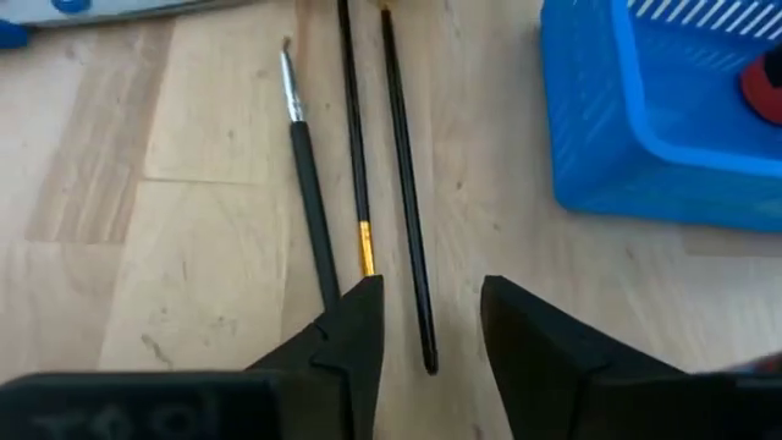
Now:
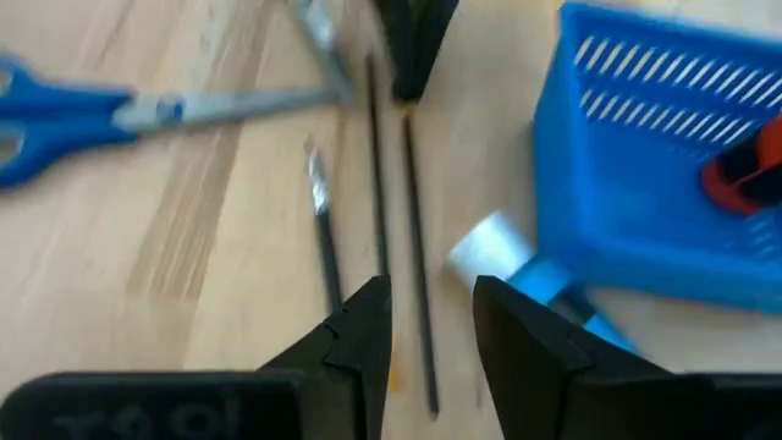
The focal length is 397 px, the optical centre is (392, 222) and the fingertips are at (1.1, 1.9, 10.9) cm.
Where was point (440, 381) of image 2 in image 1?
[435, 327]
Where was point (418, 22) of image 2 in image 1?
out of view
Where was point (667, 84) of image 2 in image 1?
out of view
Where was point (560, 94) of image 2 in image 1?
out of view
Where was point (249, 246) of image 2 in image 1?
[190, 172]
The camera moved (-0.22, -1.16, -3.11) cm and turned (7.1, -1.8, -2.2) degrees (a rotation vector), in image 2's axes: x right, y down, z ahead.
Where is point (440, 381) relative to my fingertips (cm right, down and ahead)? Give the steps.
In image 1: (435, 327)
Lens distortion: small
Corrected for the turn = (435, 327) rotated by (-7.1, 1.8, 2.2) degrees = (445, 384)
Shift in x = 445 − 440 = 5 px, too small to triangulate
Depth ≈ 14.3 cm
Right of the camera = (x − centre x) × depth / focal length = (440 − 392) × 14.3 / 397 = 1.7 cm
Down from the camera = (y − centre y) × depth / focal length = (381 − 222) × 14.3 / 397 = 5.7 cm
Offset = (right, down, depth) − fingertips = (1.7, 5.7, 14.3) − (1.1, 1.9, 10.9) = (0.6, 3.8, 3.4) cm
Between the fingers? no
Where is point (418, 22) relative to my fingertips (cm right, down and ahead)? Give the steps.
In image 1: out of view, so can't triangulate
Depth ≈ 18.4 cm
Right of the camera = (x − centre x) × depth / focal length = (418 − 392) × 18.4 / 397 = 1.2 cm
Down from the camera = (y − centre y) × depth / focal length = (22 − 222) × 18.4 / 397 = -9.3 cm
Offset = (right, down, depth) − fingertips = (1.2, -9.3, 18.4) − (1.1, 1.9, 10.9) = (0.1, -11.2, 7.5) cm
Between the fingers? no
